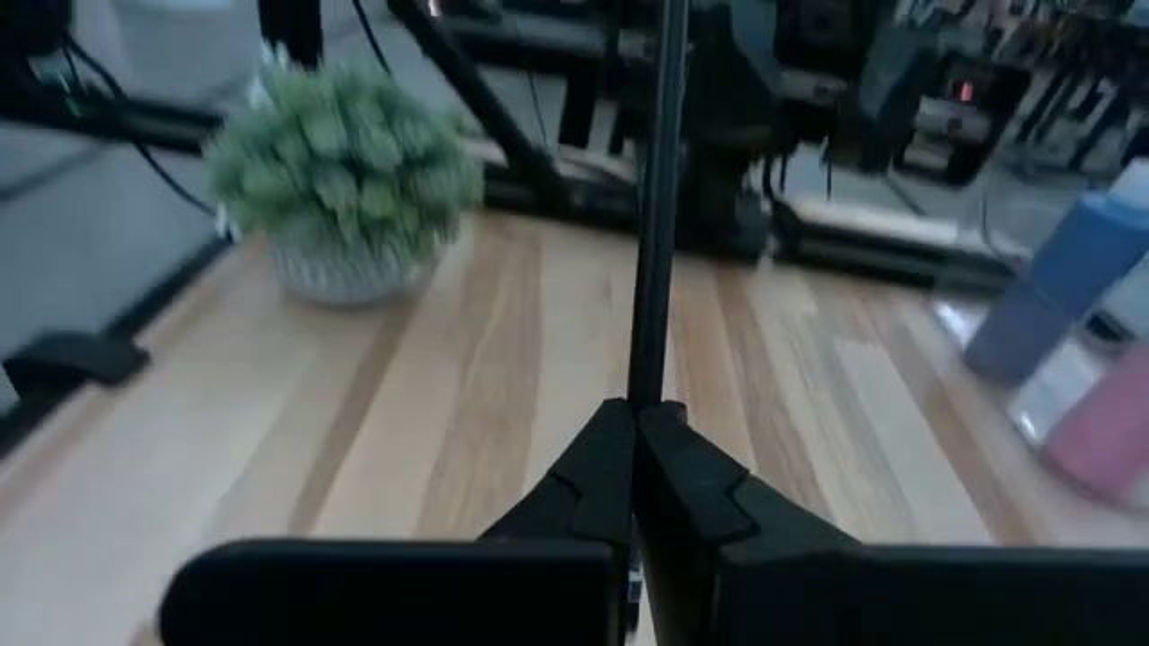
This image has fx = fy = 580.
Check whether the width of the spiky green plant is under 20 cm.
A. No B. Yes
B.
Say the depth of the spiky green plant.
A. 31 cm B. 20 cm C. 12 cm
A.
